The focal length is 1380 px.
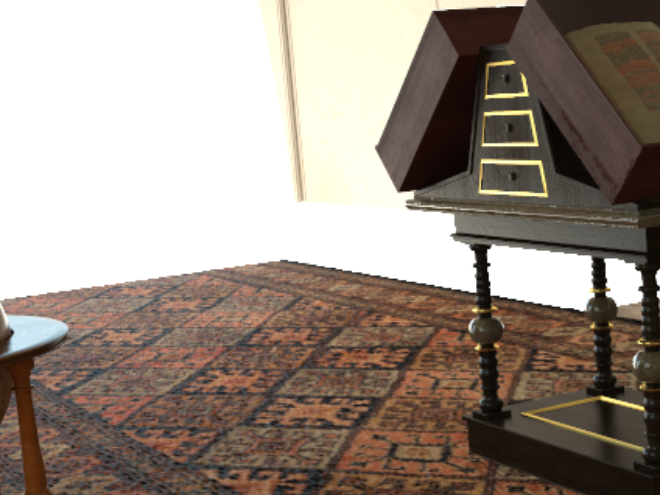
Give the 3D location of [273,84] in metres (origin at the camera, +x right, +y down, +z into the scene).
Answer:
(-0.89, -2.57, 22.29)

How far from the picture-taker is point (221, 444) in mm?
6765

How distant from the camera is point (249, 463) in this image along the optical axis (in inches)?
251

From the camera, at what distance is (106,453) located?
6.79 metres

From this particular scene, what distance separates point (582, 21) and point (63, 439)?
368 cm

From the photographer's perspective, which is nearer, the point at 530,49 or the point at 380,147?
the point at 530,49

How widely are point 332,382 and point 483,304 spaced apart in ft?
7.00

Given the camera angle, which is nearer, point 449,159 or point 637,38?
point 637,38

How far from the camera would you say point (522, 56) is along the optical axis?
16.7 feet

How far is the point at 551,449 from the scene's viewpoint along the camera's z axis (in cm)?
556

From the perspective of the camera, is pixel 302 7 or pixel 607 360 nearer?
pixel 607 360

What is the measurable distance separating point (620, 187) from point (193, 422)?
3368 millimetres

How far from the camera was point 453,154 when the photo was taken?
599 cm

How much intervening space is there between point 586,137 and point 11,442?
3789 mm

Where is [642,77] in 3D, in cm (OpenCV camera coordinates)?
(108, -59, 480)

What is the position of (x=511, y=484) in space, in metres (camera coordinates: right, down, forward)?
(0.75, 0.98, 5.64)

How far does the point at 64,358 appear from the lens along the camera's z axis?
31.5ft

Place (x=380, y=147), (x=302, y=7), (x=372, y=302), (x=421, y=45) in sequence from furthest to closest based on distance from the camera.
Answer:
1. (x=302, y=7)
2. (x=372, y=302)
3. (x=380, y=147)
4. (x=421, y=45)

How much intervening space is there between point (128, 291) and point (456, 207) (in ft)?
24.5

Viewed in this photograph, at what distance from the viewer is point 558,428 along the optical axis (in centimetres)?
579

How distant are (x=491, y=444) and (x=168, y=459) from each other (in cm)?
159

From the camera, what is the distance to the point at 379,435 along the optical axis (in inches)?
263

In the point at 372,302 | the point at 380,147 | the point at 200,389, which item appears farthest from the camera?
the point at 372,302
